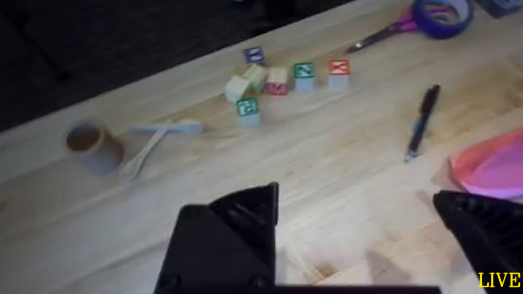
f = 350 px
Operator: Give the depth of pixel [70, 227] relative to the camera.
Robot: 49.1 centimeters.
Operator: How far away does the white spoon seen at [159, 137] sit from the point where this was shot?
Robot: Roughly 53.7 centimeters.
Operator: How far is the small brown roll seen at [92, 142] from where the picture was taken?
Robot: Roughly 51.4 centimeters from the viewpoint.
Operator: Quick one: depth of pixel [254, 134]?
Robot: That's 52.5 centimeters.
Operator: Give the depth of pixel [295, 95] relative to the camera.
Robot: About 55.1 centimeters from the camera.
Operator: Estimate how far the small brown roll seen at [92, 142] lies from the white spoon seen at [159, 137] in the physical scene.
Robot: I'd say 9.0 centimeters.
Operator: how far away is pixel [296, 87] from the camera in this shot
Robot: The camera is 55.3 centimeters from pixel [296, 87].
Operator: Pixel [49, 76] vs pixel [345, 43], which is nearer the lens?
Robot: Pixel [345, 43] sits closer.
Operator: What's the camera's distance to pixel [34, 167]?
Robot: I'd say 54.4 centimeters.
